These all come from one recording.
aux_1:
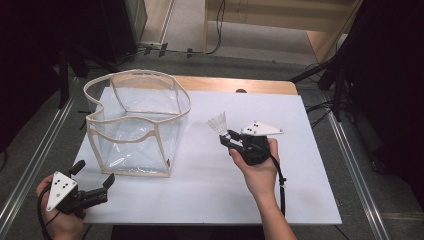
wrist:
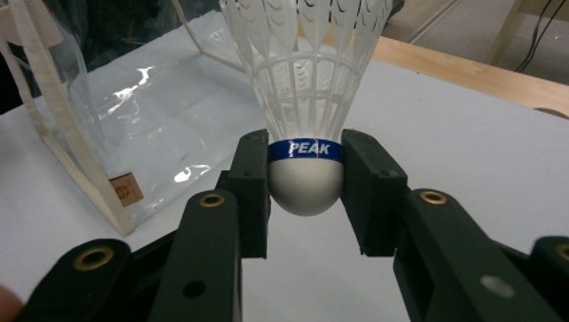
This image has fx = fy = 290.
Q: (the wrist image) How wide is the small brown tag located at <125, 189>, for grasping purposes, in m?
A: 0.016 m
